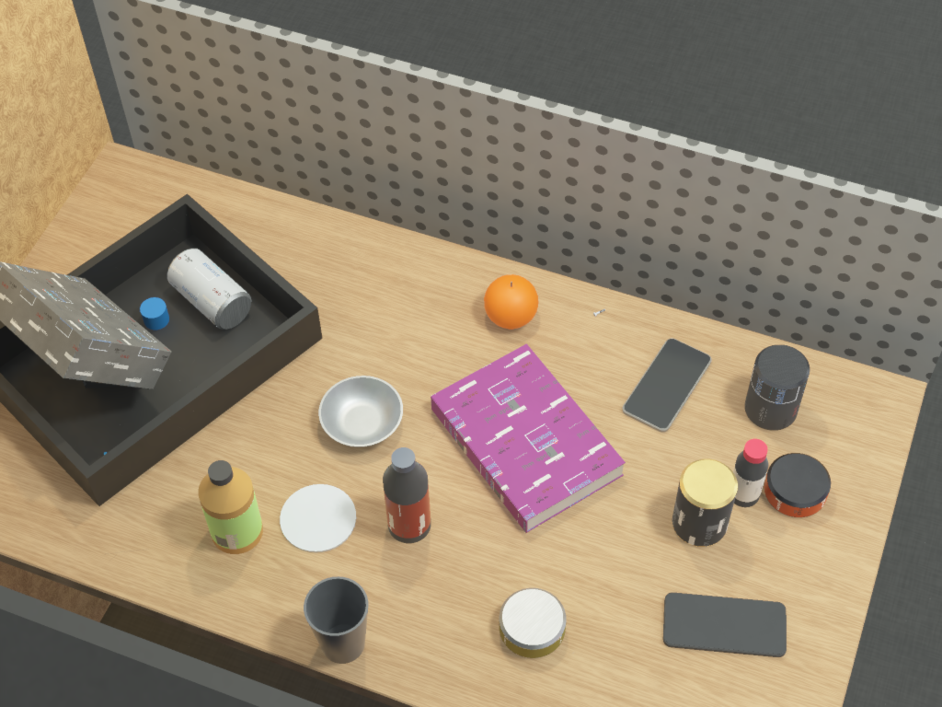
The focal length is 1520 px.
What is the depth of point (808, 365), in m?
2.051
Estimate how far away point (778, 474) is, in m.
2.038
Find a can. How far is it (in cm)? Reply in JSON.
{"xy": [209, 288], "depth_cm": 219.1}
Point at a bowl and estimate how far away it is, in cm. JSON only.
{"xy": [361, 411], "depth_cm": 214.2}
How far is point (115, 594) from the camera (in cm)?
198.8
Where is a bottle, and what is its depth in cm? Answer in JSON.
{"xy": [407, 497], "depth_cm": 192.6}
